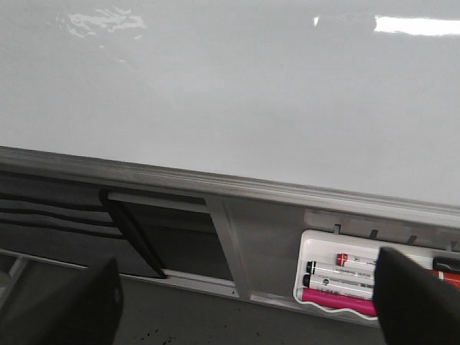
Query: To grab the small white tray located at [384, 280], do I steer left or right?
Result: right
